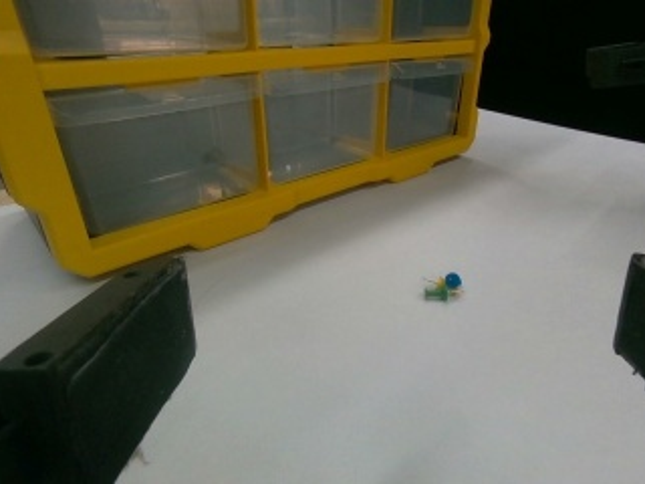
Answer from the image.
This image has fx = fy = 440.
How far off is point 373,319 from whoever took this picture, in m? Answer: 0.238 m
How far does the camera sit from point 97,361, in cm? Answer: 6.4 cm
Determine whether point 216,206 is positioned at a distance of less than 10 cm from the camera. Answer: no
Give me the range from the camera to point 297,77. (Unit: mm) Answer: 303 mm
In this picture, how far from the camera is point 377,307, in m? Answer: 0.247 m
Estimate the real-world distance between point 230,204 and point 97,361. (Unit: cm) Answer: 24.9 cm
